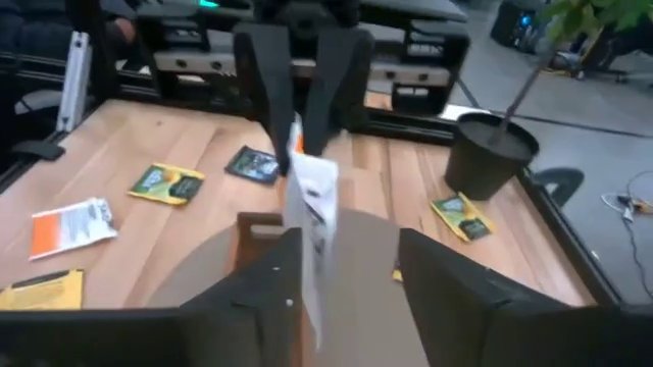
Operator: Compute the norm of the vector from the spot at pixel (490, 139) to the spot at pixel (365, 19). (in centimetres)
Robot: about 52.4 cm
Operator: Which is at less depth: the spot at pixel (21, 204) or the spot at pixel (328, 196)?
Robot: the spot at pixel (328, 196)
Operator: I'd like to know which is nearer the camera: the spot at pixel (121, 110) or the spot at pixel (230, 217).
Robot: the spot at pixel (230, 217)
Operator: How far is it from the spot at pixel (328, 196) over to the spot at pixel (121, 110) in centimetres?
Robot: about 56.7 cm
